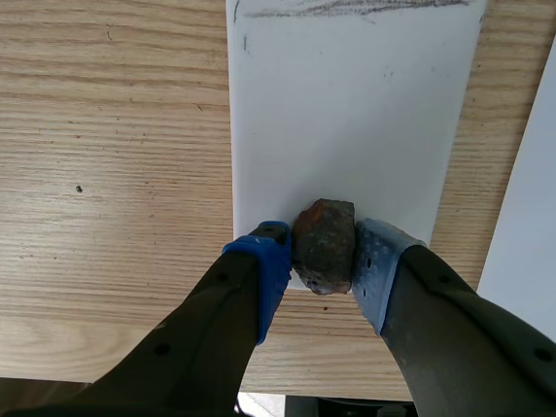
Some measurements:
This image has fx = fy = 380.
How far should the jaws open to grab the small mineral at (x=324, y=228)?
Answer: 2.0 centimetres
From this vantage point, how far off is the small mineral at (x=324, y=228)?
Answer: 12.0 centimetres
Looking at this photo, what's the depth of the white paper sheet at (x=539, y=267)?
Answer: 13.1 centimetres
